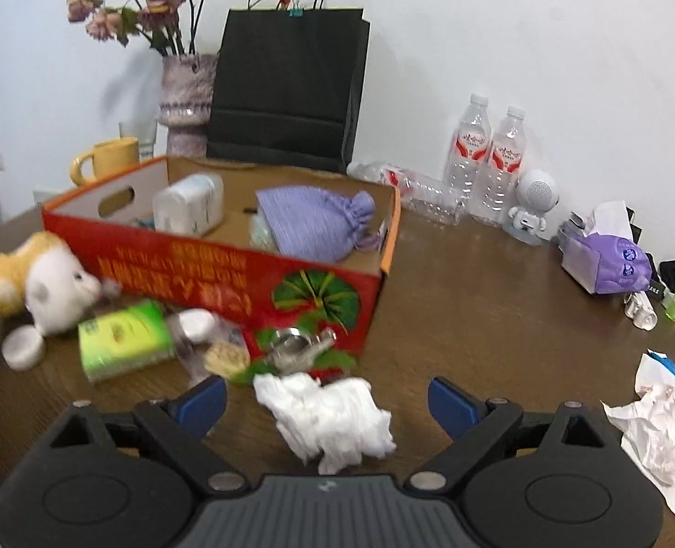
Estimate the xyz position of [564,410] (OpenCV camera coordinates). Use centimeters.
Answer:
(6.4, 3.7, 7.6)

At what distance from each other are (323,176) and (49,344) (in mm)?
343

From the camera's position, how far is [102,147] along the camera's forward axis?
0.475 metres

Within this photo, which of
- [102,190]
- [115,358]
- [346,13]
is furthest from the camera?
[346,13]

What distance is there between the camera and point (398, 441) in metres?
0.185

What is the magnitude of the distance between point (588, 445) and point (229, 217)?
0.440 m

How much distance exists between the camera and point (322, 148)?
0.538 meters

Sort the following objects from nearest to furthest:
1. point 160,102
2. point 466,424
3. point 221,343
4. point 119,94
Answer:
point 466,424 < point 221,343 < point 160,102 < point 119,94

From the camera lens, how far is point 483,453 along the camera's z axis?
6.2cm

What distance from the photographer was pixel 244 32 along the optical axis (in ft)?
1.556

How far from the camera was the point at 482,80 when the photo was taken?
0.513 meters

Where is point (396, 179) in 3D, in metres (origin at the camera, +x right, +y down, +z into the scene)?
(0.098, -0.157, 0.549)

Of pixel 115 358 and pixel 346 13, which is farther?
pixel 346 13

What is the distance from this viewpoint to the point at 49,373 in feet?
0.562

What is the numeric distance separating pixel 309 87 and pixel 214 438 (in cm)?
51.6

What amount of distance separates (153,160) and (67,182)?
0.822 m

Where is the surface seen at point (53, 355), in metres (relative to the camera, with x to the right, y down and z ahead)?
(-0.211, 0.056, 0.185)

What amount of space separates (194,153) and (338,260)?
1.493ft

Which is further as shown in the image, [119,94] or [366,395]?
[119,94]

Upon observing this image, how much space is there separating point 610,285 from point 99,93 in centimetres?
122.9

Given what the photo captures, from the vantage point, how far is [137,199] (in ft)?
1.275

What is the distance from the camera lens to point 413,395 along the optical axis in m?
0.218

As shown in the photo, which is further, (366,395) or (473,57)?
(473,57)
